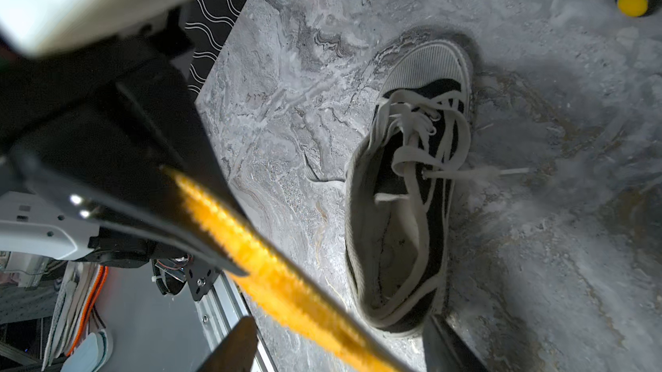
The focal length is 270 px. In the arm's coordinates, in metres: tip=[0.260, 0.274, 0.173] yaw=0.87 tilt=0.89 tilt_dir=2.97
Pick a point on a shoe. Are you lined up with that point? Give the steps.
Shoe: at (408, 160)
Going straight down, the gripper lands at: (433, 296)
Error right in the picture ≈ 0.003 m
Error up in the picture ≈ 0.083 m
Picture right, in the arm's axes = (cos(yaw), sin(yaw)) = (cos(0.87), sin(0.87)) = (0.645, 0.764)
Picture up, in the arm's axes = (-sin(yaw), cos(yaw)) = (-0.764, 0.645)
Move = error right * picture right + error up * picture up = 0.003 * (0.645, 0.764) + 0.083 * (-0.764, 0.645) = (-0.061, 0.056) m
New position = tip + move = (0.260, 0.274) + (-0.061, 0.056) = (0.199, 0.330) m
Distance to move = sqrt((-0.061)^2 + 0.056^2) = 0.083 m
Lined up (within 0.02 m)? 0.083 >= 0.02, so no
